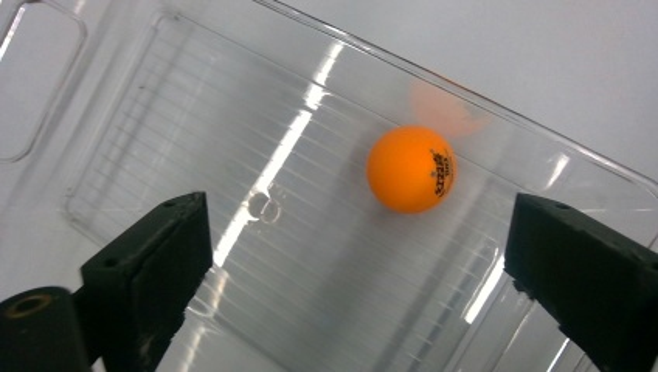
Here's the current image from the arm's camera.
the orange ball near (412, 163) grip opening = 36 millimetres
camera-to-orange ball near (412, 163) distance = 135 millimetres
